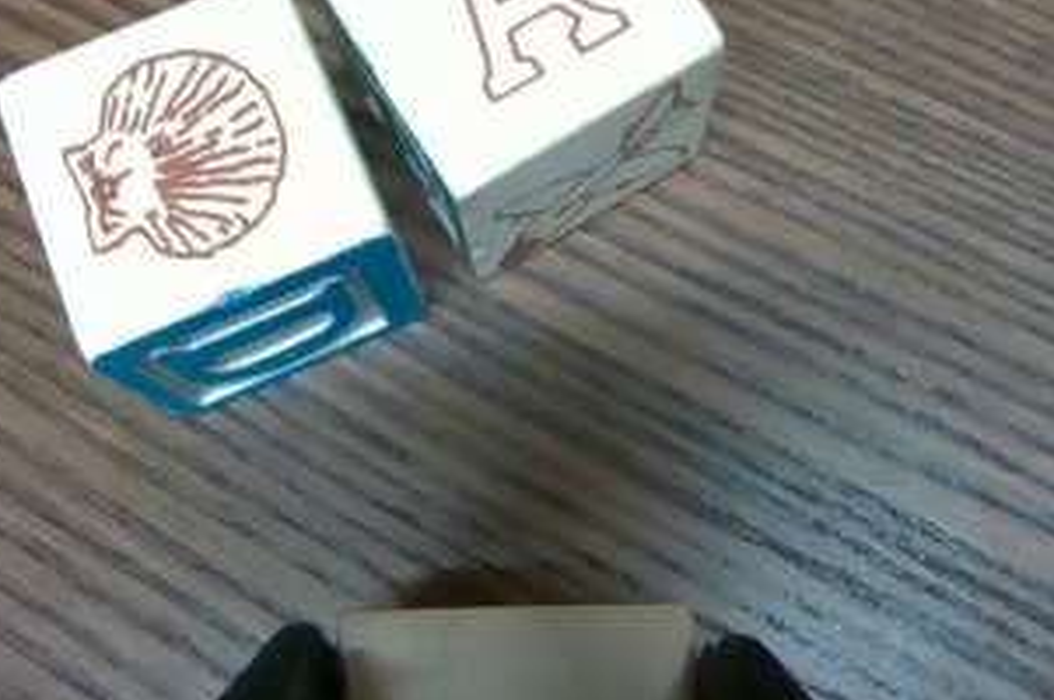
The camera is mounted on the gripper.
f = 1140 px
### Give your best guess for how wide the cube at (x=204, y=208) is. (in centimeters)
2.9 centimeters.

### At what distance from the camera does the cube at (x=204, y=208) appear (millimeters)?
104 millimeters.

